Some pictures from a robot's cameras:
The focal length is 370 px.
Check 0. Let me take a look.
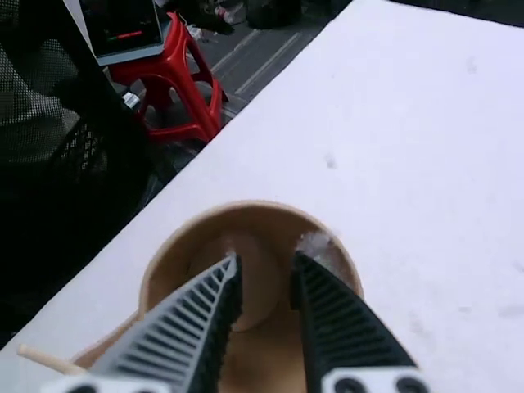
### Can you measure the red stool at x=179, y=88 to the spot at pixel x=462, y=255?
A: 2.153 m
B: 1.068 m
B: 1.068 m

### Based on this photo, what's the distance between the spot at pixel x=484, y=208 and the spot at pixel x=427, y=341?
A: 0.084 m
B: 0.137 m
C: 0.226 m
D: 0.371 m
B: 0.137 m

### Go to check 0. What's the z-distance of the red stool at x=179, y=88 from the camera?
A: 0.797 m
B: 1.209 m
B: 1.209 m

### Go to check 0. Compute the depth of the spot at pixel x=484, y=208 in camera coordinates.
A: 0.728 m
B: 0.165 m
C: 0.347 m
C: 0.347 m

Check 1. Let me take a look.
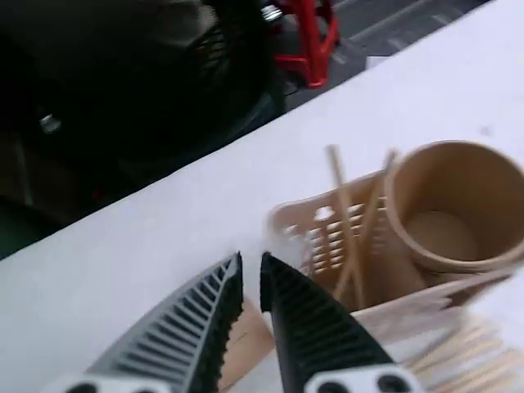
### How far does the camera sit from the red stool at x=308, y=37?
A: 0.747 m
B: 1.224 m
B: 1.224 m

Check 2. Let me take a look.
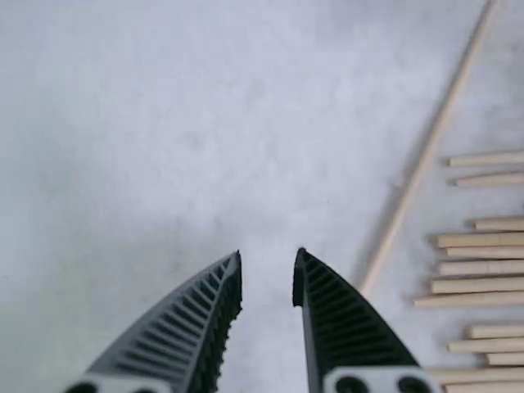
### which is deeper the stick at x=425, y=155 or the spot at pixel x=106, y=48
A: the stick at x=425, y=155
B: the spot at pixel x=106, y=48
B: the spot at pixel x=106, y=48

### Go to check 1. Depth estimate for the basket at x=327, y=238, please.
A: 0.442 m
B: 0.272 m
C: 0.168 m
B: 0.272 m

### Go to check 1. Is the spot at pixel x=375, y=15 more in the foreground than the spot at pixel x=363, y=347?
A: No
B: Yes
A: No

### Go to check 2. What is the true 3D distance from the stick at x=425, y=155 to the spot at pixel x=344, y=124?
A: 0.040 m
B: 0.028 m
A: 0.040 m

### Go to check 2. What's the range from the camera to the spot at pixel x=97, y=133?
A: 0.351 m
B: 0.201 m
B: 0.201 m

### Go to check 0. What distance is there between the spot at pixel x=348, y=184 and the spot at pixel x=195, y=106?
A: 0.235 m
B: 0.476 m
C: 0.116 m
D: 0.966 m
D: 0.966 m

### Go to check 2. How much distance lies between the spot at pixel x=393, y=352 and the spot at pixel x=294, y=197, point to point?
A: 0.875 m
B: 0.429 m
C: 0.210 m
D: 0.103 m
D: 0.103 m

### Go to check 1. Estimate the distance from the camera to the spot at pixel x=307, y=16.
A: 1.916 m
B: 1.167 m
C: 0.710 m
B: 1.167 m

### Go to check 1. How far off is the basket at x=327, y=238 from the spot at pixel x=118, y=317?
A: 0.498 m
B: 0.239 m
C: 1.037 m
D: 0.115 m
B: 0.239 m

